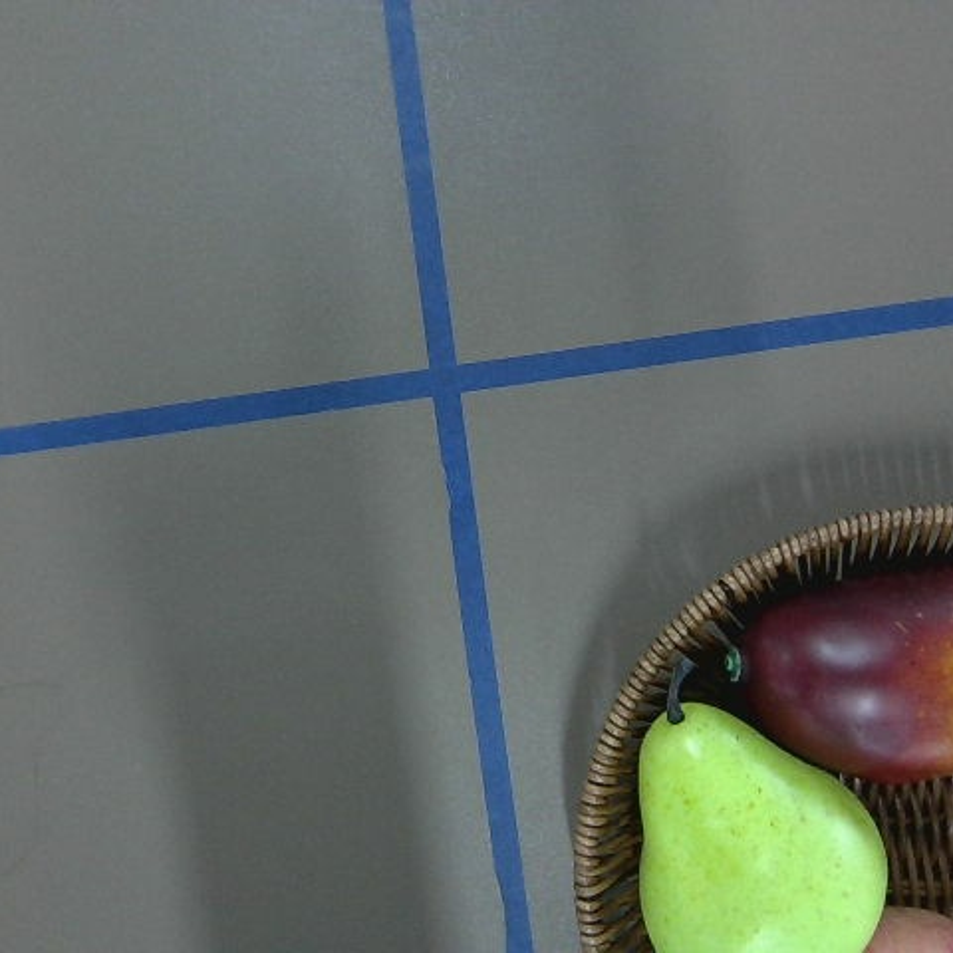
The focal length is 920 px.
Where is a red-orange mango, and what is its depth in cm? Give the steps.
Location: (930, 666)
Edge pixels: (916, 572), (949, 774)
Size in pixels = √((949 - 916)² + (774 - 572)²) = 205 px
Actual size ≈ 6.1 cm
Distance from the camera = focal length · actual size / size in pixels = 920 · 6.1 / 205 = 27.4 cm
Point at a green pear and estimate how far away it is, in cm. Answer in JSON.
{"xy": [751, 832], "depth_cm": 26.3}
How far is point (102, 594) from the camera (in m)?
0.34
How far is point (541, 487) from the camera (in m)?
0.33
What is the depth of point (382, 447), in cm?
33.6
